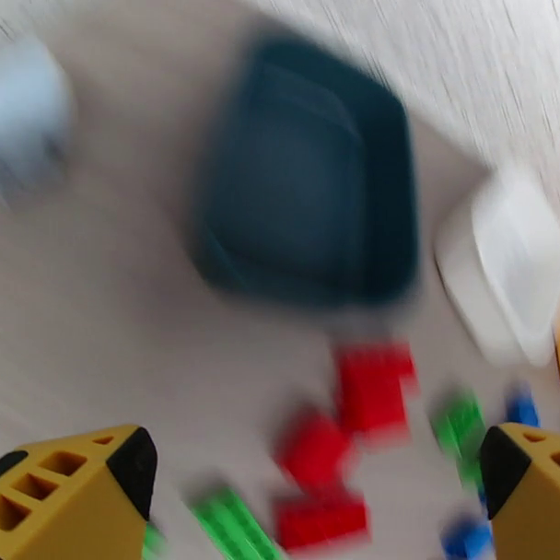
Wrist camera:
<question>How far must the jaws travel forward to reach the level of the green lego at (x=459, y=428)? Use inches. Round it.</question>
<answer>Something like 6 in.</answer>
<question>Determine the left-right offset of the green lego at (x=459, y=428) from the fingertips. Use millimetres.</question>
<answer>138 mm to the right.</answer>
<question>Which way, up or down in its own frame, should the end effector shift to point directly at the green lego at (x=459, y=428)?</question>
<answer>It's down.</answer>
